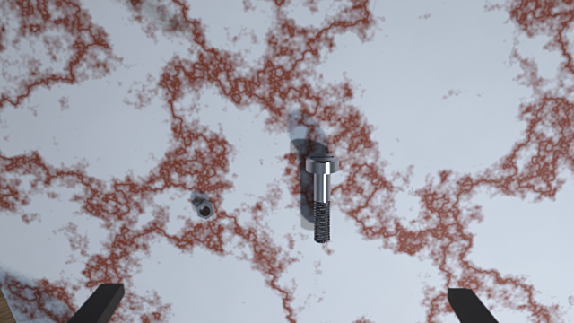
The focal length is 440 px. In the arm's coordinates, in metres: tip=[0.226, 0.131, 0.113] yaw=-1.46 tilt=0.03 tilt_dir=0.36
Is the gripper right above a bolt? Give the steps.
Bolt: at (322, 192)
Spot straight below the gripper: (289, 168)
Offset right in the image ≈ 0.019 m
Offset up in the image ≈ -0.009 m
Image right, in the arm's axes = (cos(yaw), sin(yaw)) = (cos(-1.46), sin(-1.46)) = (0.111, -0.994)
Image up, in the arm's axes = (-sin(yaw), cos(yaw)) = (0.994, 0.111)
Move = offset right × image right + offset up × image up = 0.019 × (0.111, -0.994) + (-0.009) × (0.994, 0.111) = (-0.007, -0.020) m
Target = tip + move = (0.226, 0.131) + (-0.007, -0.020) = (0.219, 0.111) m
Distance to move = √((-0.007)² + (-0.020)²) = 0.021 m
Lined up (within 0.02 m)? 0.021 ≥ 0.02, so no
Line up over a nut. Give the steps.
Nut: at (202, 213)
Spot straight below the gripper: (289, 168)
Offset right in the image ≈ -0.053 m
Offset up in the image ≈ -0.028 m
Image right, in the arm's axes = (cos(yaw), sin(yaw)) = (cos(-1.46), sin(-1.46)) = (0.111, -0.994)
Image up, in the arm's axes = (-sin(yaw), cos(yaw)) = (0.994, 0.111)
Move = offset right × image right + offset up × image up = -0.053 × (0.111, -0.994) + (-0.028) × (0.994, 0.111) = (-0.034, 0.050) m
Target = tip + move = (0.226, 0.131) + (-0.034, 0.050) = (0.192, 0.181) m
Distance to move = √((-0.034)² + 0.050²) = 0.060 m
Already lined up (within 0.02 m)? 0.060 ≥ 0.02, so no
